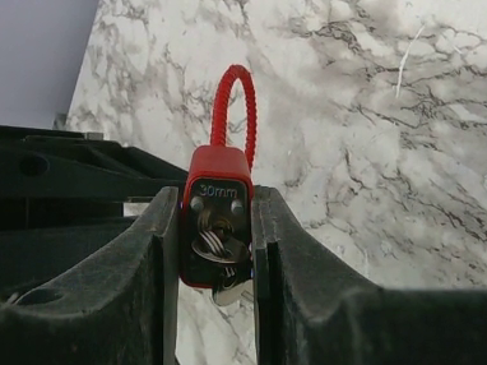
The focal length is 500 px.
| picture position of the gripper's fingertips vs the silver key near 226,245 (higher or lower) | higher |
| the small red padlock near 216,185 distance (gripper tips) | 0.015 m |
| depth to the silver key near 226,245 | 0.134 m |
